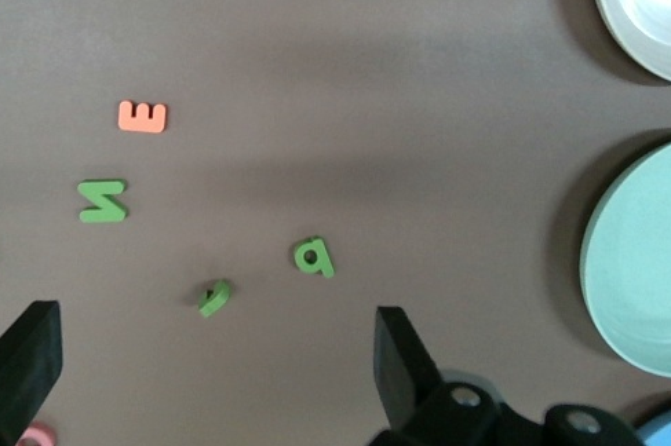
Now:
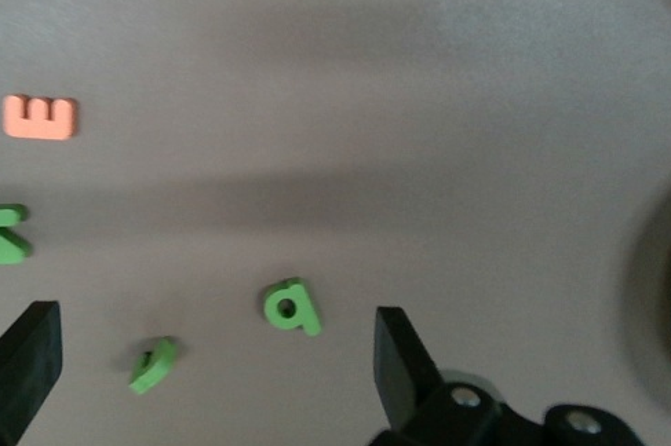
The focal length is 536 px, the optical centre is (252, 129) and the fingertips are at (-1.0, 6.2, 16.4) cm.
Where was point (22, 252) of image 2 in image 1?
[124, 213]
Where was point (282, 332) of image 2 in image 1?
[307, 275]
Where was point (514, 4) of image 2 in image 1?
[469, 45]
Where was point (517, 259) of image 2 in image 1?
[473, 225]
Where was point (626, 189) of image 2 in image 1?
[548, 175]
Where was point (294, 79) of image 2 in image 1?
[318, 93]
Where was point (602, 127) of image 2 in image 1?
[530, 131]
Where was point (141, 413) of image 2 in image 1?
[202, 337]
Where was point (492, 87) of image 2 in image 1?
[454, 102]
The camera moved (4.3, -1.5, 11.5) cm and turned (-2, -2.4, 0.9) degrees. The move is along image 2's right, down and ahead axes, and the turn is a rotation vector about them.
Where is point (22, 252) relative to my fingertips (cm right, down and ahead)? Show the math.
Same point in image 1: (124, 213)
Lens distortion: small
Corrected for the turn = (124, 213) rotated by (2, 2.4, -0.9) degrees = (149, 195)
Shift in x = 149 - 22 = 127 px
Pixels from centre = 149 - 252 = -103 px
Depth = (focal length × move right - pixels from centre × move ahead) / shift = (536 × 4.3 - (-103) × 11.5) / 127 = (2304.8 - (-1184.5)) / 127 = 3489.3 / 127 = 27.5 cm
Right of the camera = (x - centre x) × depth / focal length = (22 - 252) × 27.5 / 536 = -11.8 cm
Down from the camera = (y - centre y) × depth / focal length = (252 - 129) × 27.5 / 536 = 6.3 cm
Offset = (right, down, depth) - fingertips = (-11.8, 6.3, 27.5) - (-1.0, 6.2, 16.4) = (-10.8, 0.1, 11.1) cm
If I closed now, would that point be between the fingertips? no
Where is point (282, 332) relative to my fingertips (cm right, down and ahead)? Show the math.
Same point in image 1: (307, 275)
Lens distortion: small
Corrected for the turn = (307, 275) rotated by (2, 2.4, -0.9) degrees = (331, 255)
Shift in y = 255 - 332 = -77 px
Pixels from centre = 255 - 129 = 126 px
Depth = (focal length × move down - pixels from centre × move ahead) / shift = (536 × (-1.5) - 126 × 11.5) / (-77) = (-804 - 1449) / (-77) = -2253 / (-77) = 29.3 cm
Right of the camera = (x - centre x) × depth / focal length = (282 - 252) × 29.3 / 536 = 1.6 cm
Down from the camera = (y - centre y) × depth / focal length = (332 - 129) × 29.3 / 536 = 11.1 cm
Offset = (right, down, depth) - fingertips = (1.6, 11.1, 29.3) - (-1.0, 6.2, 16.4) = (2.6, 4.9, 12.9) cm
If I closed now, would that point be between the fingertips? no
